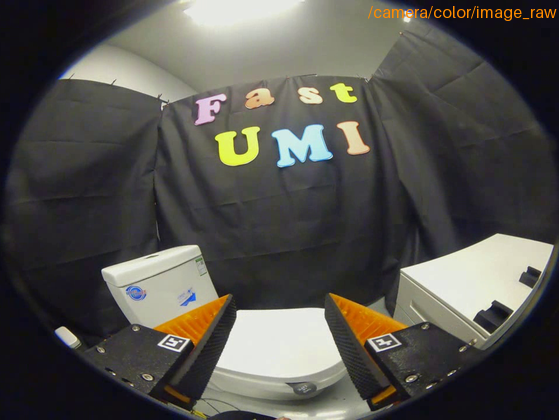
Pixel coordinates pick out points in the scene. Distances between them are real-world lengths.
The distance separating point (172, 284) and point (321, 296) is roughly 92 centimetres.
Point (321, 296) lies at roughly 105 centimetres from the camera.
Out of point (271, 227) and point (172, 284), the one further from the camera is point (271, 227).
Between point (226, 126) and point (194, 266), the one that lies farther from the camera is point (226, 126).
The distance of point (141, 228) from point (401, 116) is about 187 centimetres.
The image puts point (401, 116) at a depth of 91 centimetres.
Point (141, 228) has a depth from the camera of 98 centimetres.
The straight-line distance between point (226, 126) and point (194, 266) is 117 centimetres.
